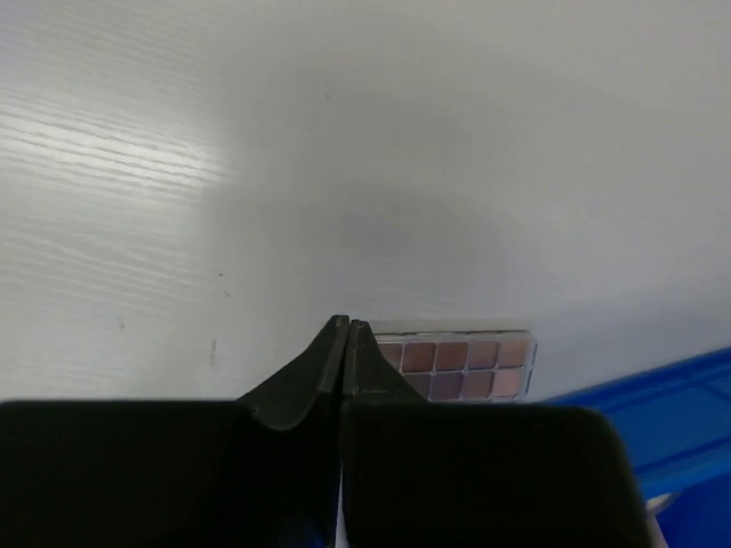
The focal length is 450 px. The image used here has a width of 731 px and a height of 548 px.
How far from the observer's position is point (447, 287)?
256 millimetres

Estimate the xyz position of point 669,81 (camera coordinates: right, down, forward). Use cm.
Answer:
(17.5, -11.3, 25.5)

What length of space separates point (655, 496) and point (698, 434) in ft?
0.170

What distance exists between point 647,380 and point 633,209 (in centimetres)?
12.1

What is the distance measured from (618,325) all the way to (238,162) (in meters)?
0.260

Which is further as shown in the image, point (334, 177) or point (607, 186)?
point (607, 186)

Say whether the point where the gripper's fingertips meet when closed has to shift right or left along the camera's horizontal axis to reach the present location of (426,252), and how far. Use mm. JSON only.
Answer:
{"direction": "right", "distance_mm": 40}

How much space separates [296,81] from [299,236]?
0.073 meters

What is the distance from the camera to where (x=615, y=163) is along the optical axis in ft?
0.856

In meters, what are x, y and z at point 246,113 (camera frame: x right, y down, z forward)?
(-0.055, -0.075, 0.204)

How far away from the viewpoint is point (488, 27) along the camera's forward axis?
0.723 ft

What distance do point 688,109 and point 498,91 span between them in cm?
12.6

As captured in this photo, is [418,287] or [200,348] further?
[418,287]

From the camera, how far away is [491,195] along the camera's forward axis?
0.810 ft

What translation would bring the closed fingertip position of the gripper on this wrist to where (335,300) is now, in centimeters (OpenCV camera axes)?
(-1.0, -0.5, 9.2)

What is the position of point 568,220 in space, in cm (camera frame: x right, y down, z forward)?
(12.0, -3.4, 26.4)

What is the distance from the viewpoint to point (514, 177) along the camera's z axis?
0.811 ft

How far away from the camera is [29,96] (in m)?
0.182

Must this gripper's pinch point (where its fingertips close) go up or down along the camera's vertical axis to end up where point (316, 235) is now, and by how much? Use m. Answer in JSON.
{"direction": "up", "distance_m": 0.038}

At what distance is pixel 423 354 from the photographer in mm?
260

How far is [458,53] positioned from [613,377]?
23.8 cm

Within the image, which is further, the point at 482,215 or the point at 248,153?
the point at 482,215

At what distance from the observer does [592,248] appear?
27.4 cm

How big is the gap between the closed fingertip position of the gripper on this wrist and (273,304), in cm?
9.4

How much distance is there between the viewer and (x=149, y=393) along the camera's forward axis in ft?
0.756
